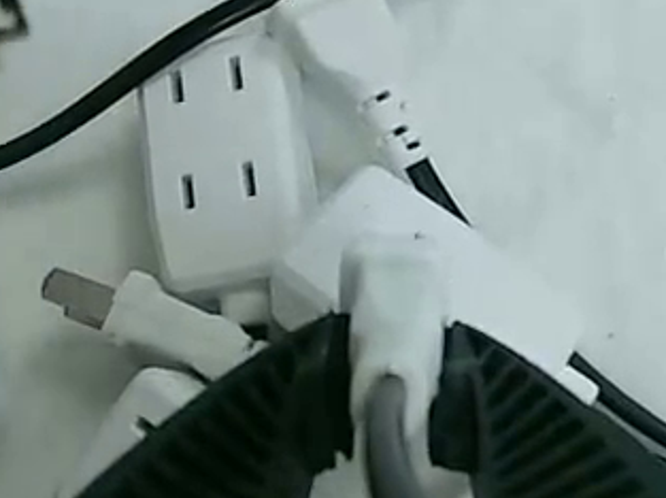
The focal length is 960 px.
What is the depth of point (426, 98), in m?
0.198
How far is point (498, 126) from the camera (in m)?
0.194
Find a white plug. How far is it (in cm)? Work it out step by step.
Location: (228, 154)
Endpoints: (214, 42), (247, 321)
Size in the image = √((247 - 214)² + (321 - 42)²) = 281 px
Physical size ≈ 5.5 cm
Distance = focal length × physical size / size in the image = 960 × 5.5 / 281 = 18.8 cm
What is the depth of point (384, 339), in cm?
11.8
